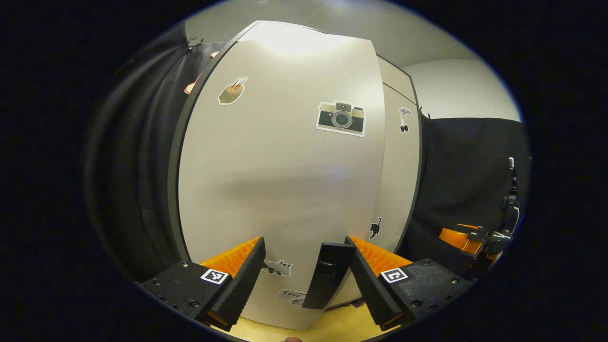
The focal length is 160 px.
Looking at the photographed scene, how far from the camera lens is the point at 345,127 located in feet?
0.460

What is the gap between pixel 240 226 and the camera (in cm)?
13.7

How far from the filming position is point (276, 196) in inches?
5.45

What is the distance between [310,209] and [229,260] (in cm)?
8.9

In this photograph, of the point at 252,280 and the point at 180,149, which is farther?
the point at 180,149

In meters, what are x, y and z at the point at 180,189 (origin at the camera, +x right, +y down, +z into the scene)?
(-0.141, 0.020, 0.129)

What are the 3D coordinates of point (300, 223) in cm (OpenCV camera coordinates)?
(-0.4, 5.5, 14.1)

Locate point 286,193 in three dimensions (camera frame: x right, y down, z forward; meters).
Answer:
(-0.017, 0.020, 0.139)

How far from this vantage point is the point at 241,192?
0.136m

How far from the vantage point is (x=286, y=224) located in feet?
0.459

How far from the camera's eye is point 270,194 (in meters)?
0.138

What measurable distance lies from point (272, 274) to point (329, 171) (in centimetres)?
15.3

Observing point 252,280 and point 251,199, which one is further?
point 251,199

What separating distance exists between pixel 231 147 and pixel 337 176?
0.355 ft

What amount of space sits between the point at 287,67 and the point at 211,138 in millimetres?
124

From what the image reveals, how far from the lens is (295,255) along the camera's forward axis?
0.142 metres

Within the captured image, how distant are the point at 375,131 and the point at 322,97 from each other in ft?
0.224

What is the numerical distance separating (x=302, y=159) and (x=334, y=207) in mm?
60

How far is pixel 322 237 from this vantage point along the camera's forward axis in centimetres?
14.2

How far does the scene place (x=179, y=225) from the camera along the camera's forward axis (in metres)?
0.129
